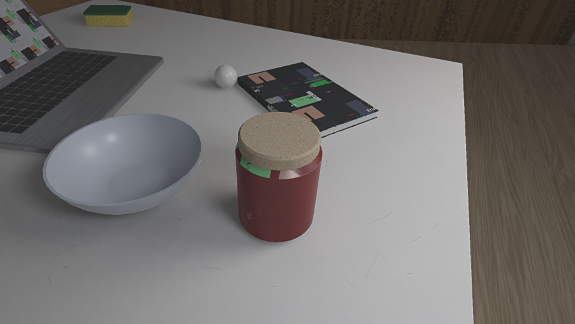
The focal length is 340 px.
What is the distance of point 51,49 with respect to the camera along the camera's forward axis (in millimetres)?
659

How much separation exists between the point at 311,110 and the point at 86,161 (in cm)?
31.9

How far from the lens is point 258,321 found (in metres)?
0.295

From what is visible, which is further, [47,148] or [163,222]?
[47,148]

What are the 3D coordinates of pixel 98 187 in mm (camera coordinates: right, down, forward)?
(-221, 30, 402)

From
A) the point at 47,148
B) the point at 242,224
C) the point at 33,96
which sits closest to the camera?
the point at 242,224

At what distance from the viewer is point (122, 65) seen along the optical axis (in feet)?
2.087

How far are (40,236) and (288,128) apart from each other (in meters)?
0.277

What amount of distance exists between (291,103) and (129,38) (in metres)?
0.459

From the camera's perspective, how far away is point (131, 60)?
25.88 inches

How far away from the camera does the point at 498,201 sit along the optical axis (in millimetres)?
1711

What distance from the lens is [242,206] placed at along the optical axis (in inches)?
13.59

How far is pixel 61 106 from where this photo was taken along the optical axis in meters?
0.519

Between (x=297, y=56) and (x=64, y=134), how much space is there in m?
0.465

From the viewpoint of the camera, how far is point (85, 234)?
0.356 meters

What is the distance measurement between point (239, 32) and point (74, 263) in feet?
2.165

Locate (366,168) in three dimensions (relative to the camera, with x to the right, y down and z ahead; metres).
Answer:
(0.106, 0.008, 0.462)

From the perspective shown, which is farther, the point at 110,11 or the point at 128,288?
the point at 110,11

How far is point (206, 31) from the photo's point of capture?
2.731 feet

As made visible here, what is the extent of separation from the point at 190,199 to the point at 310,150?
0.579 feet

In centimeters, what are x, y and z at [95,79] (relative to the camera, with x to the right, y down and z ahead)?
(-33.0, -14.2, 59.1)

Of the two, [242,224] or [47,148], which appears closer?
[242,224]

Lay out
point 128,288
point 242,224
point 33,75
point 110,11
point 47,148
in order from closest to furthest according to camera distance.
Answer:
point 128,288 < point 242,224 < point 47,148 < point 33,75 < point 110,11
